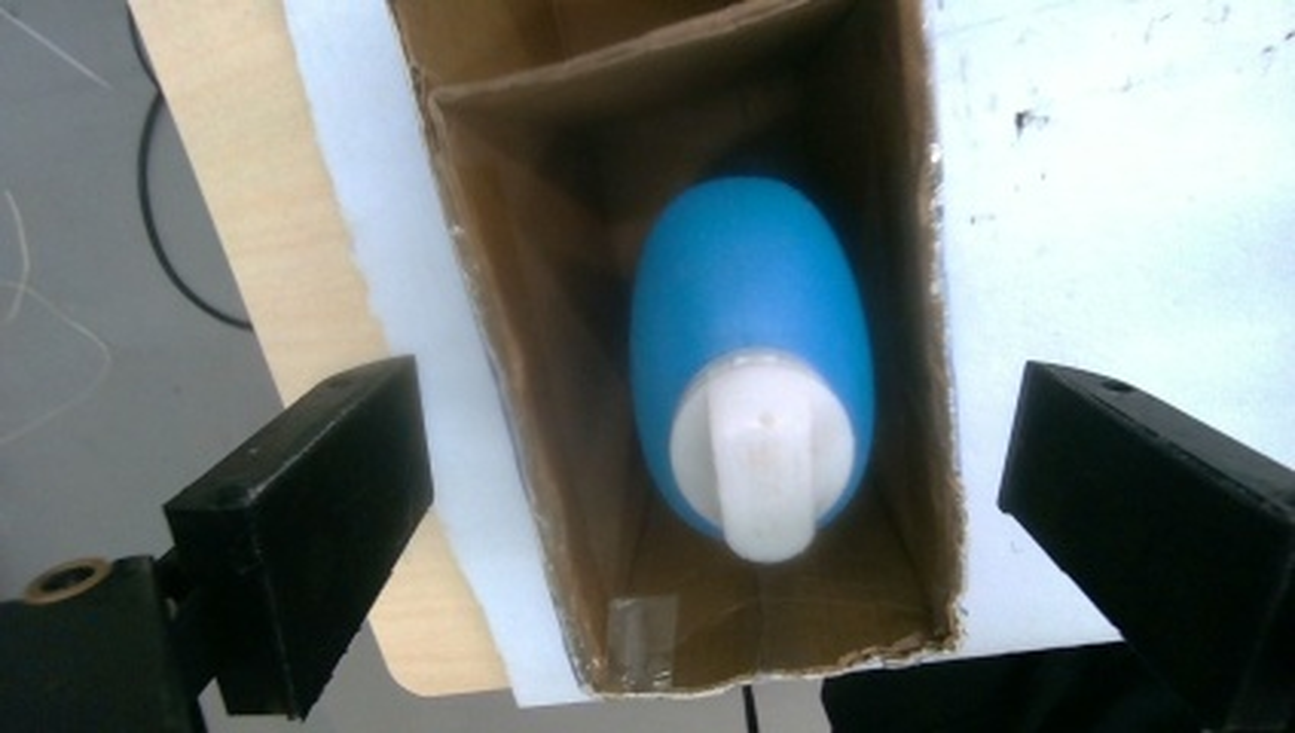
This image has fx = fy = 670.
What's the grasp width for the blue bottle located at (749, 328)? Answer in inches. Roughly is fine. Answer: 2
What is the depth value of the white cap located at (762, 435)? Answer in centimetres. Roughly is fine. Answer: 11
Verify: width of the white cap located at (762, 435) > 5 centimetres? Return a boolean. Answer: False
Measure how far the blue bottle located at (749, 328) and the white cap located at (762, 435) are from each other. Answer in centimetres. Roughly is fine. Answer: 3
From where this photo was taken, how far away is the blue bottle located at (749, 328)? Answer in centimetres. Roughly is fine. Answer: 13
